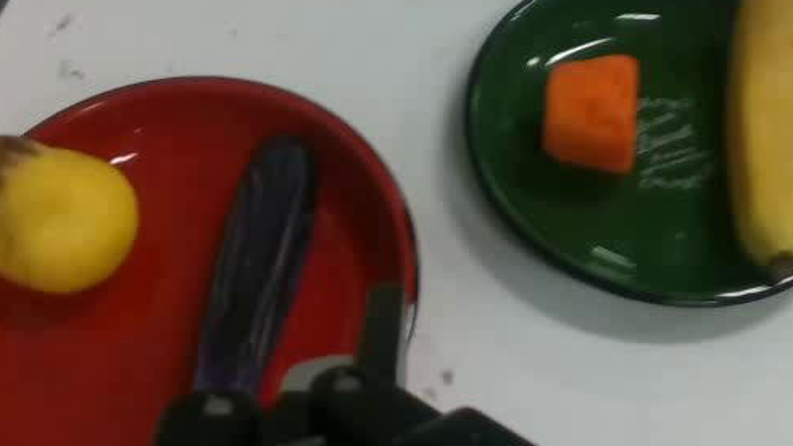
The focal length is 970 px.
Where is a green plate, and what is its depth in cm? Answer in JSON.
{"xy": [666, 251], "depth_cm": 50.5}
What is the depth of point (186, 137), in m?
0.54
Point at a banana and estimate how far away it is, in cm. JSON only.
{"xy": [771, 89], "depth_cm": 51.5}
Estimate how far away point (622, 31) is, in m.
0.58
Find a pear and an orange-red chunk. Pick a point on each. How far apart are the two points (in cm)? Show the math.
Pear: pixel (52, 218), depth ≈ 45.0 cm
Orange-red chunk: pixel (593, 113), depth ≈ 49.0 cm
Offset across the image ≈ 25.9 cm
Depth offset = 49.0 - 45.0 = 4.0 cm
Straight-line distance = sqrt(offset across the image^2 + depth offset^2) = sqrt(25.9^2 + 4.0^2) = 26.2 cm
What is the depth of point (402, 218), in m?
0.49
